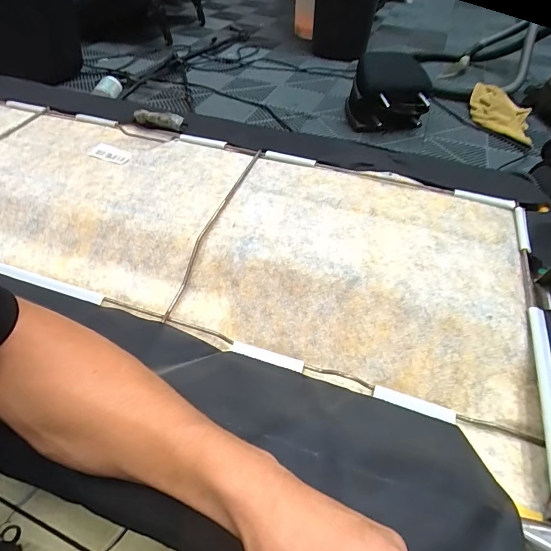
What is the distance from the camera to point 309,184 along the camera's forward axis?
469 millimetres

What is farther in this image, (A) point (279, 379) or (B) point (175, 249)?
(B) point (175, 249)

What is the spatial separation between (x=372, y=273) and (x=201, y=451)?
24.6 centimetres

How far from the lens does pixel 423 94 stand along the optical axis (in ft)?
3.536

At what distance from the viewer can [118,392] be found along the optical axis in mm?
239

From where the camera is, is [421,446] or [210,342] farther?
[210,342]

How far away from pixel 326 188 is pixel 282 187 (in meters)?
0.058

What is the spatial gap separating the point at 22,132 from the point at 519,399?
74.6 cm

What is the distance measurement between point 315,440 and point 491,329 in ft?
0.681

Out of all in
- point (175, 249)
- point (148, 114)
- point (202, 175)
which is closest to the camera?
point (175, 249)

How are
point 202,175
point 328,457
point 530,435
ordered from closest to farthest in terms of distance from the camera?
point 328,457 → point 530,435 → point 202,175

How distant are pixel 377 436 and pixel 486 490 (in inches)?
3.42

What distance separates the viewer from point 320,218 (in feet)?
1.409

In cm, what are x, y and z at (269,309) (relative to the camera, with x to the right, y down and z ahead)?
(-0.6, 3.7, 38.2)

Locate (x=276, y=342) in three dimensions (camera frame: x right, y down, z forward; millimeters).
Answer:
(1, 73, 376)

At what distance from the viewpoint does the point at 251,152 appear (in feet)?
1.723

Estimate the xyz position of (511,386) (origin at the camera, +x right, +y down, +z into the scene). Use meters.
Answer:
(0.226, 0.106, 0.336)

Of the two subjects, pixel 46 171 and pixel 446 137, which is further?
pixel 446 137

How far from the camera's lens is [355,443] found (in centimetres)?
29.2

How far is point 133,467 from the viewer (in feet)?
0.737

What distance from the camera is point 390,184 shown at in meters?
0.479

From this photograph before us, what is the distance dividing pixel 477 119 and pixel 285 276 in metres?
1.209

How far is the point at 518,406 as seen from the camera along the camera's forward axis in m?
0.327
